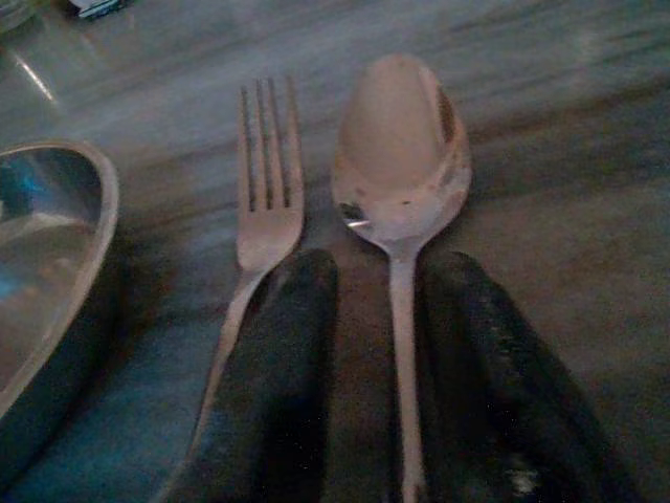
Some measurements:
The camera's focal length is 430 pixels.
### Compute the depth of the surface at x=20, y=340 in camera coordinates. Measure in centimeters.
Maybe 12.9 centimeters.

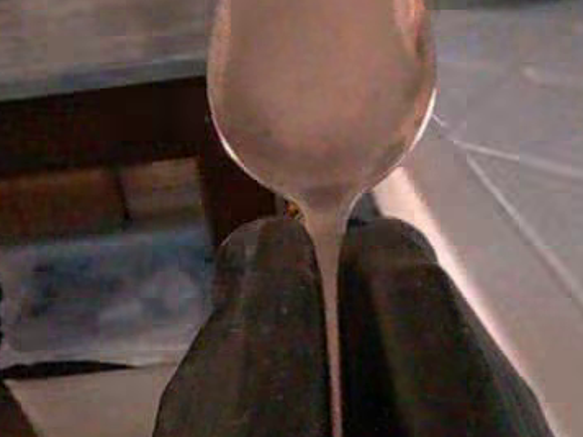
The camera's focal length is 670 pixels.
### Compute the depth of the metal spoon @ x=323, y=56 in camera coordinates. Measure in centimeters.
Maybe 11.3 centimeters.

